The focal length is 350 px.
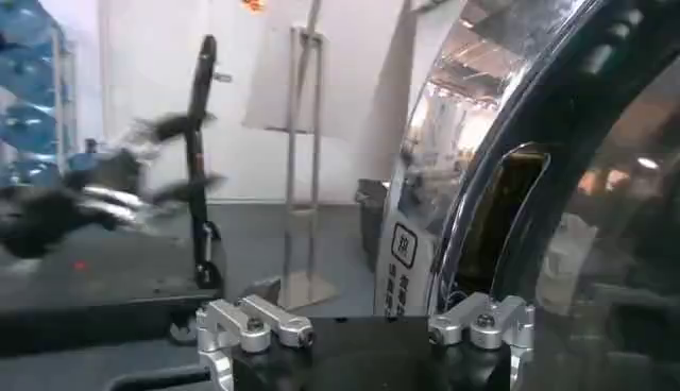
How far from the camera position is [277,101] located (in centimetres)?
130.4

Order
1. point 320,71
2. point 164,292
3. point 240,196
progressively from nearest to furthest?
point 164,292, point 320,71, point 240,196

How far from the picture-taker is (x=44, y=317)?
2.904 feet

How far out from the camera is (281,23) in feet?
3.982

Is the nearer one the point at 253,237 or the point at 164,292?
the point at 164,292

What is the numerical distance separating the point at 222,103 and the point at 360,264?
208.8 centimetres

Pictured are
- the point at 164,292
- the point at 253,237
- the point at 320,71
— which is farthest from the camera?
the point at 253,237

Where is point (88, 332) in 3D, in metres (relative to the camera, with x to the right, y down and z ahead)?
(-0.686, 0.347, 0.934)

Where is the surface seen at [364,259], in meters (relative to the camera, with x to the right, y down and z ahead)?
(0.116, 0.318, 1.959)

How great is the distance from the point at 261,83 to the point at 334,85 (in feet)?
1.032

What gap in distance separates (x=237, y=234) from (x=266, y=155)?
49.68 inches

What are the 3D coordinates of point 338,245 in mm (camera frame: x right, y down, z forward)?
(-36, 272, 2209)

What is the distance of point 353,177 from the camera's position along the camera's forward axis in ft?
11.326

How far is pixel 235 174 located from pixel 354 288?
213.7cm

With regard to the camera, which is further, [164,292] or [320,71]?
[320,71]

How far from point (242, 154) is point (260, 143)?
0.195m

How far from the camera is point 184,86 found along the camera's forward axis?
2958 millimetres

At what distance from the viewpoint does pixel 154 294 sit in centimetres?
97.6

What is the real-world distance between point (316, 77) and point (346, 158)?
2.048 meters

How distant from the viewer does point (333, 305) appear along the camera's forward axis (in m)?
1.380

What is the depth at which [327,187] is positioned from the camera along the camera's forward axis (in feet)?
11.185

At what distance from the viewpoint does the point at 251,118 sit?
1.291 meters

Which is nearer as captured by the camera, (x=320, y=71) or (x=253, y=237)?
(x=320, y=71)
